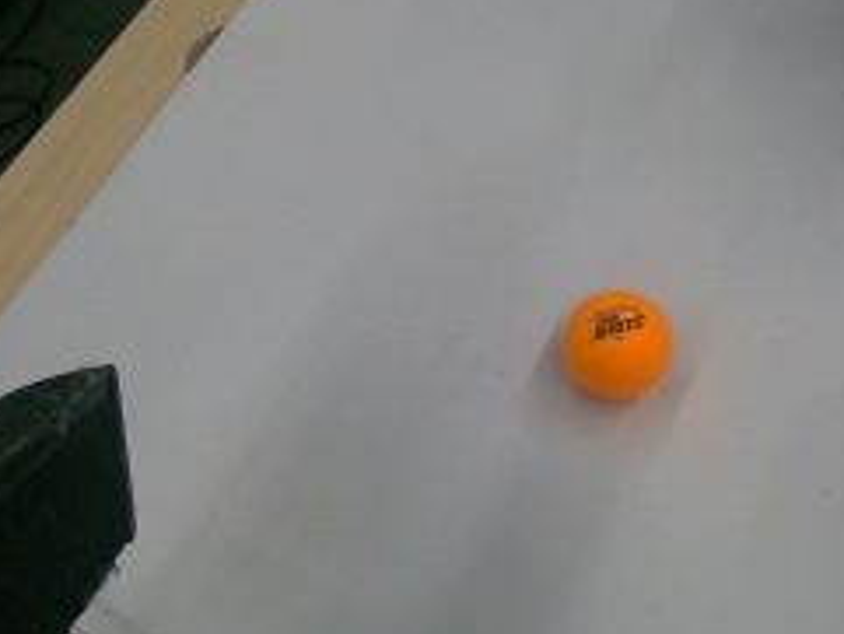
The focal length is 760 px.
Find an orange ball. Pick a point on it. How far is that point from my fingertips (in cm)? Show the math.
Where the fingertips would meet: pixel (499, 394), depth ≈ 11.4 cm
Orange ball: pixel (618, 334), depth ≈ 26.7 cm
Forward = object depth − fingertip depth = 26.7 − 11.4 = 15.3 cm
Right of the fingertips ≈ 5.5 cm
Down from the fingertips ≈ -1.1 cm
Total distance = √(forward² + right² + down²) = √(15.3² + 5.5² + (-1.1)²) = 16.3 cm
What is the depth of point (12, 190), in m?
0.443
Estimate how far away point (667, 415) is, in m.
0.292
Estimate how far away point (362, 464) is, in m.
0.307
